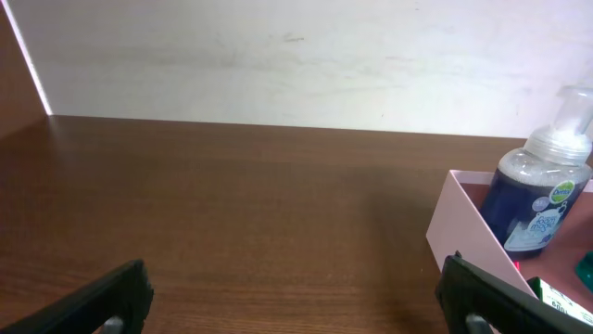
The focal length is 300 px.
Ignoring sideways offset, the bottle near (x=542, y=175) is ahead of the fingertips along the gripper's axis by 6.1 inches.
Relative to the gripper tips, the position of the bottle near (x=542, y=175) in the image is higher.
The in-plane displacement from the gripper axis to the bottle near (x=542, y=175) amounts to 8.2 inches to the right and 1.8 inches down.
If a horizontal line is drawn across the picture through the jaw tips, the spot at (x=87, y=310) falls below it.
